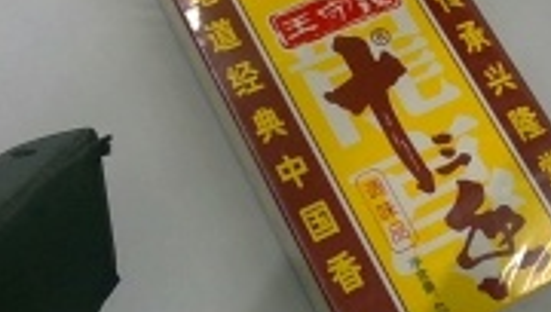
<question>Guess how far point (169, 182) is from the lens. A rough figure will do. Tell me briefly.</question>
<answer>Relative to the camera, point (169, 182) sits at a depth of 15 centimetres.</answer>
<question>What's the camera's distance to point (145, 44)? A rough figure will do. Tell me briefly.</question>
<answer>The z-distance from the camera to point (145, 44) is 16 centimetres.</answer>
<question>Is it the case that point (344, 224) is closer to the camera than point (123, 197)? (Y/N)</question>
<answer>Y</answer>
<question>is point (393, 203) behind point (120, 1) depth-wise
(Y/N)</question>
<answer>N</answer>
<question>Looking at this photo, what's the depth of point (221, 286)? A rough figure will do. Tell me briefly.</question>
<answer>Measured from the camera, point (221, 286) is 14 centimetres away.</answer>
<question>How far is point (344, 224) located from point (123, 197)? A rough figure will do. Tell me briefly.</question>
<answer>Point (344, 224) and point (123, 197) sit about 5 centimetres from each other.</answer>
